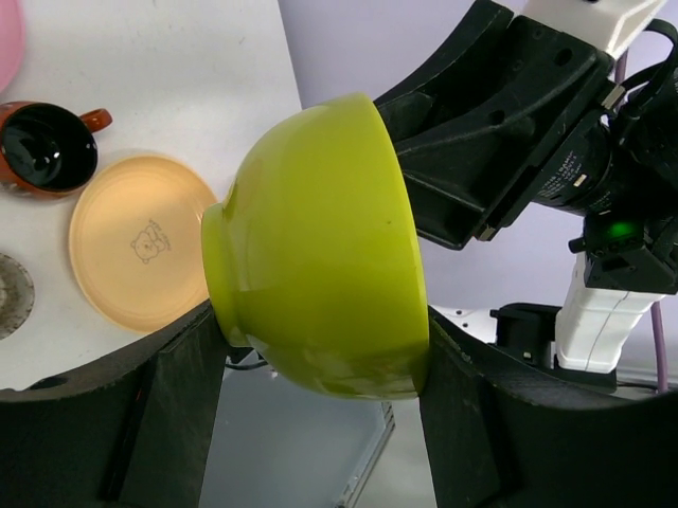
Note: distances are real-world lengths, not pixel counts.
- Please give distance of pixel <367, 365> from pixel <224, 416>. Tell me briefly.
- Close to 52.4 cm.
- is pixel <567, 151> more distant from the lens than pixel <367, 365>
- Yes
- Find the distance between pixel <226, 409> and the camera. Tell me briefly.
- Close to 57.4 cm.
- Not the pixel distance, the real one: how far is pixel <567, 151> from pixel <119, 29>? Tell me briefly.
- That's roughly 47.6 cm.
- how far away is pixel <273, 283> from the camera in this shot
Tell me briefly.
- About 11.0 cm from the camera.
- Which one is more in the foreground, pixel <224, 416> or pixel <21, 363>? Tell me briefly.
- Pixel <21, 363>.
